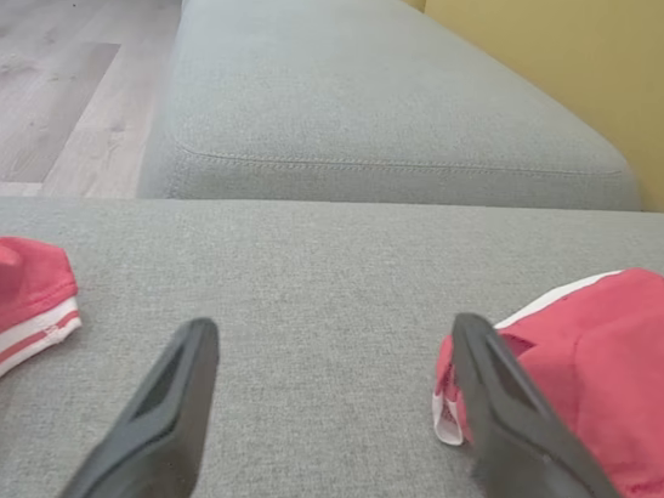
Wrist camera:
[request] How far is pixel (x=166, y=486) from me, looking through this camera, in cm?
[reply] 7.7 cm, roughly.
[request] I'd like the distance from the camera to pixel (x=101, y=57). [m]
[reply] The depth is 2.064 m.
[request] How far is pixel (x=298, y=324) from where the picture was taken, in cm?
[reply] Roughly 28.3 cm.
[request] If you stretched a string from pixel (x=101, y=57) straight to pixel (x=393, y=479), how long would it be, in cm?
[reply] Around 215.5 cm, point to point.
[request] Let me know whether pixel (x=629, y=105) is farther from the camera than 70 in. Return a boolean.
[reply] False
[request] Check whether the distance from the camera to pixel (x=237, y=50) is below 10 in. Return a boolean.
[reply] False
